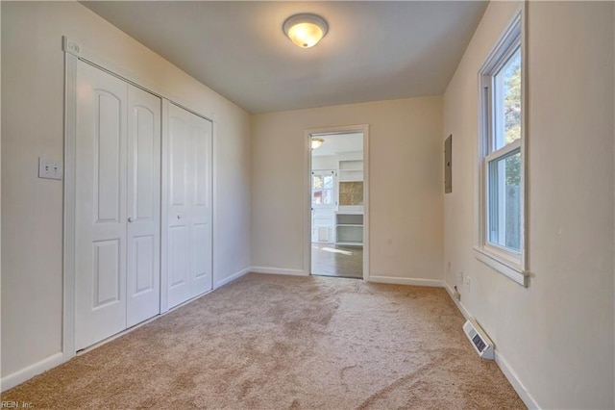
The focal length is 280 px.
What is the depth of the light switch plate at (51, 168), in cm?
173.6
